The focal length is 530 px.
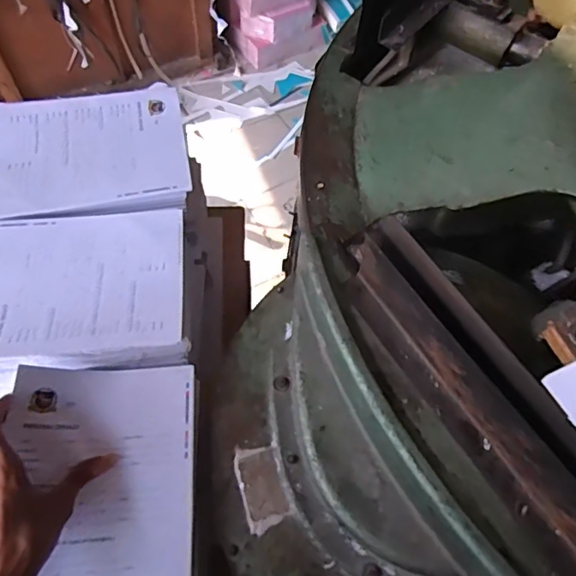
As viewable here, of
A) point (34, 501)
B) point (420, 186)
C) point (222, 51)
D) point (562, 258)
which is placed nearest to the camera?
point (34, 501)

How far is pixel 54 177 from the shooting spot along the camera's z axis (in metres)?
0.684

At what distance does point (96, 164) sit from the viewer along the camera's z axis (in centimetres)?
69.6

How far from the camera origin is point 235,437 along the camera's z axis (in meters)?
0.582

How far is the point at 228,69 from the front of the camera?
2098 millimetres

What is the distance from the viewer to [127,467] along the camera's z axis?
549mm

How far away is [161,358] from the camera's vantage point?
0.614 metres

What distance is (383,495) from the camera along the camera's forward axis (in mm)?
540

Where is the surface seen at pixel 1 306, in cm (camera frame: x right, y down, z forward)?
(-32.1, 1.8, 60.3)

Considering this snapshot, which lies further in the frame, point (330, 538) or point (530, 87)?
point (530, 87)

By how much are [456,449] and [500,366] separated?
0.328ft

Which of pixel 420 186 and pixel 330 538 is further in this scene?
pixel 420 186

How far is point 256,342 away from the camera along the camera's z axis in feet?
2.084

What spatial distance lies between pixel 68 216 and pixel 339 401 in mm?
401

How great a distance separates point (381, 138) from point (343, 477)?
0.398 metres

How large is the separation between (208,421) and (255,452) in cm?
5.8

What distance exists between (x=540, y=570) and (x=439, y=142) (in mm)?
438

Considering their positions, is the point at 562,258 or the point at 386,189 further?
the point at 562,258

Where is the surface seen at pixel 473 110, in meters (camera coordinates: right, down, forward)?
(0.234, -0.224, 0.639)

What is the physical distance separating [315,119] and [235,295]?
0.348 metres

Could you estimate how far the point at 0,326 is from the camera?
0.587 m

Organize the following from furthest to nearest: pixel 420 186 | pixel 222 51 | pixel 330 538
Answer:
pixel 222 51, pixel 420 186, pixel 330 538

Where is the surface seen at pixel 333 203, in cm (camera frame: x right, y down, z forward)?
(5.4, -10.4, 63.2)
